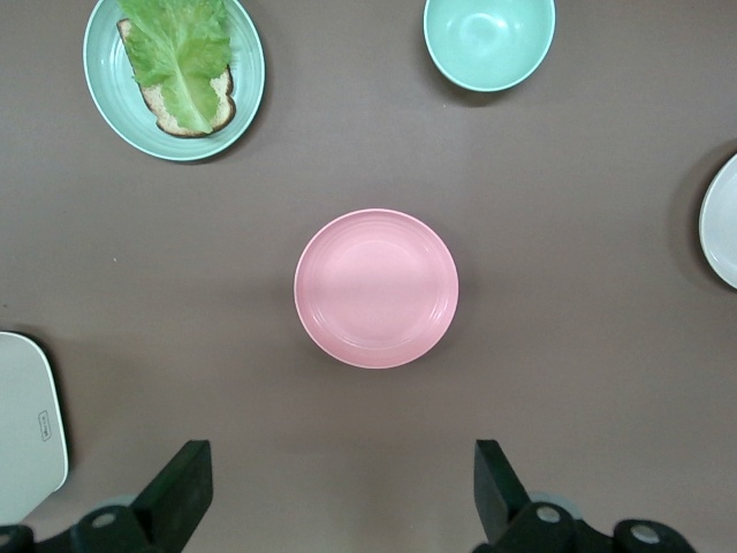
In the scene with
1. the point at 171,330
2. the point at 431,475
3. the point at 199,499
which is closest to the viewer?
the point at 199,499

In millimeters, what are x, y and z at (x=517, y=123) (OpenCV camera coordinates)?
(172, -186, 524)

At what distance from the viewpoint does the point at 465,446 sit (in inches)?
23.83

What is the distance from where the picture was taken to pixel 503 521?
0.376 ft

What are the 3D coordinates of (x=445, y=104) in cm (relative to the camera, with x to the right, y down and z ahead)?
(8.5, -20.7, 52.0)

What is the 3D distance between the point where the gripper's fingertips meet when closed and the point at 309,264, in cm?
39.4

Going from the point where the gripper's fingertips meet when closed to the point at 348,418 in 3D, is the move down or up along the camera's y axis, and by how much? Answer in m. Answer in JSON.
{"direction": "down", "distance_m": 0.122}

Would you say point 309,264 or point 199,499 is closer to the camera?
point 199,499

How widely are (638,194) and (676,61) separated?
0.497ft

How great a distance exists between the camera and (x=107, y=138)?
0.530 metres

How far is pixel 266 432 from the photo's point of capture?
1.982 feet

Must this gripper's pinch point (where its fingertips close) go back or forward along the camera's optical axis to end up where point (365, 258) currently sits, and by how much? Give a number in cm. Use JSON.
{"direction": "forward", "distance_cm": 39.1}

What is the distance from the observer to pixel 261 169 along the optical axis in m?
0.536

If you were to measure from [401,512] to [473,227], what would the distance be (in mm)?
408

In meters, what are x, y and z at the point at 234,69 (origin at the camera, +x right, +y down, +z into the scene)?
(-0.158, -0.243, 0.508)

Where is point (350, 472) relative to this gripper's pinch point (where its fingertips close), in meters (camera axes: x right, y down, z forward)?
(-0.019, 0.202, 0.451)

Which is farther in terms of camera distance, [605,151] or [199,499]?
[605,151]

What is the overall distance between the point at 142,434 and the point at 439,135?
555 mm

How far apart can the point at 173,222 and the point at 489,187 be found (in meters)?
0.390

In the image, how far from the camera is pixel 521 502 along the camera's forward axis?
0.114m

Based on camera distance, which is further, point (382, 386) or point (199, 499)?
point (382, 386)

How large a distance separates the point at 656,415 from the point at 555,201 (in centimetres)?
32.5

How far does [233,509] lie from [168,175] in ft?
1.520

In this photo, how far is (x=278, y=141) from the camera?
20.85 inches

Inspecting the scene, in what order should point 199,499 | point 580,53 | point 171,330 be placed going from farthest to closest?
1. point 171,330
2. point 580,53
3. point 199,499

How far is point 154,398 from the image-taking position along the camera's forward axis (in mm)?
595

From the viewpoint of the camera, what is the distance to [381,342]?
0.571 metres
